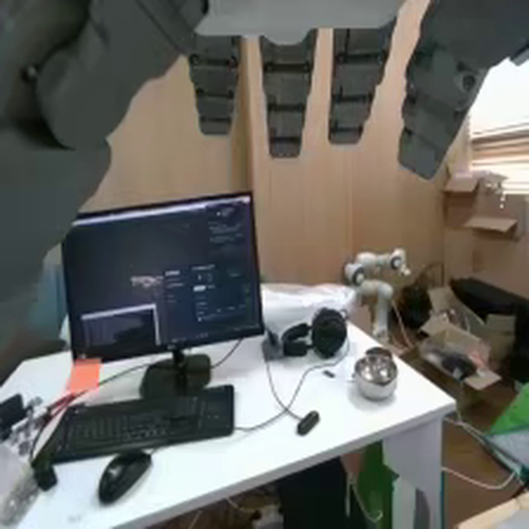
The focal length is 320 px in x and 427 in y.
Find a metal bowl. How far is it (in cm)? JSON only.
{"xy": [374, 374], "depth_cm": 82.4}
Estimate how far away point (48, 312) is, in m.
2.102
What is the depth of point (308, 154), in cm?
261.4
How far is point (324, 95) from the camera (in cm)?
262.4
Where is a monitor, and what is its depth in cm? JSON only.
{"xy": [166, 277], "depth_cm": 92.8}
